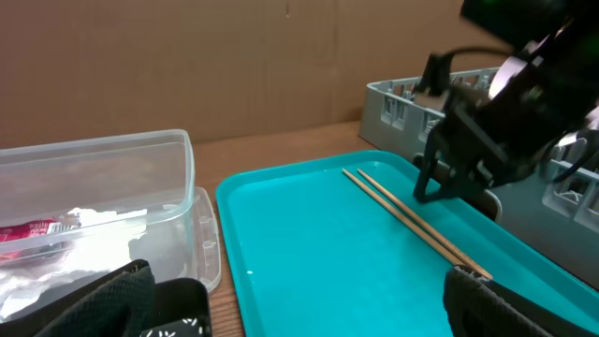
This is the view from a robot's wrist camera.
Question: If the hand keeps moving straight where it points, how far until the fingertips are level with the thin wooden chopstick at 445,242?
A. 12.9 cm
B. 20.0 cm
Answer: B

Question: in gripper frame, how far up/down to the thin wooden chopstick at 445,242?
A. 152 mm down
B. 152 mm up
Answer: A

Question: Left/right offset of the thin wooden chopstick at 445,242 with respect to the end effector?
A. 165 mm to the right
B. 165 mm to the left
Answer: A

